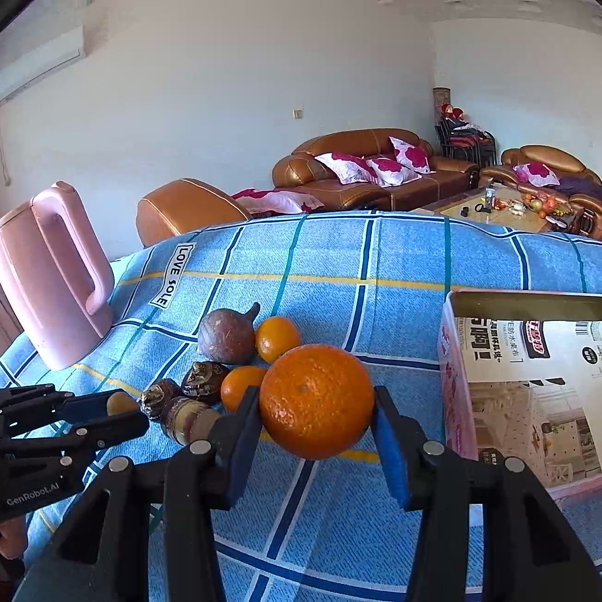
(1) Compared to 100 mm, is the orange at [316, 402] wider? Answer yes or no.
Solution: no
(2) how far away is the orange at [316, 402] from the camera in this shot
Give it in millimetres. Reply in plain English.
Solution: Judging by eye, the orange at [316, 402] is 94 mm from the camera.
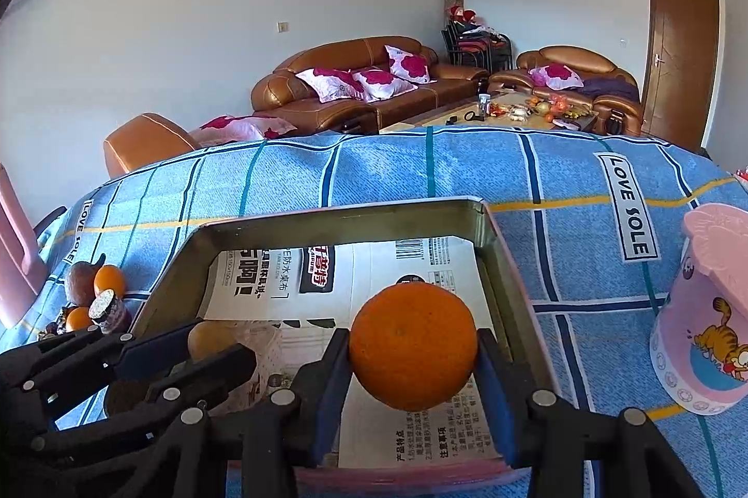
(3) how far away is the orange at [413, 344] from the camera in this shot
Give it in millimetres. Reply in plain English.
Solution: Judging by eye, the orange at [413, 344] is 96 mm from the camera.
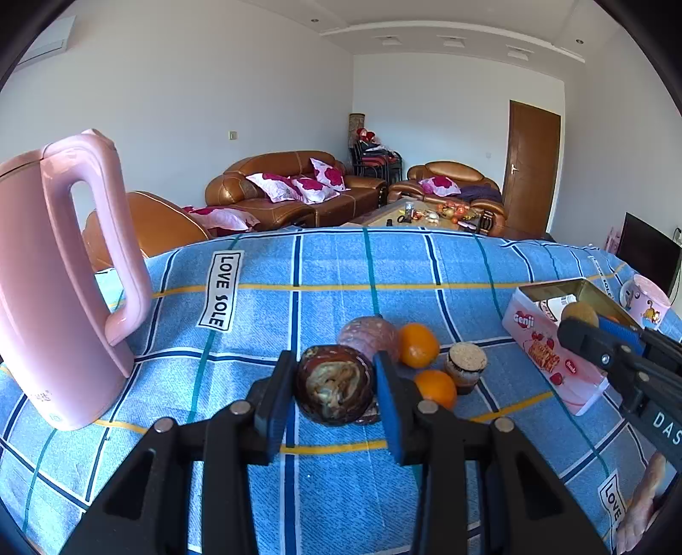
(4) how far away is the blue checked cloth from the camera in this shot
Give it in millimetres. Reply in plain English.
Solution: Judging by eye, the blue checked cloth is 118 mm from the camera.
